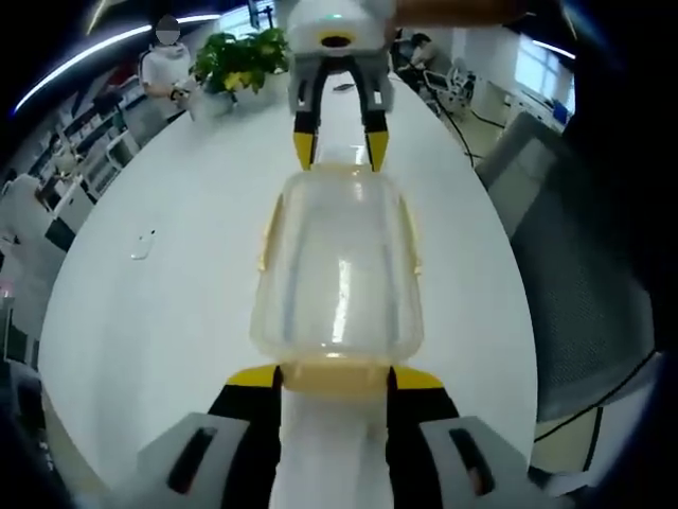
distance camera to the point at (496, 250) = 9.7 in
the point at (265, 100) depth from viewpoint = 22.5 in
far object the point at (500, 362) vs the point at (284, 83) = the point at (284, 83)
the point at (214, 282) vs the point at (464, 162) nearer camera = the point at (214, 282)
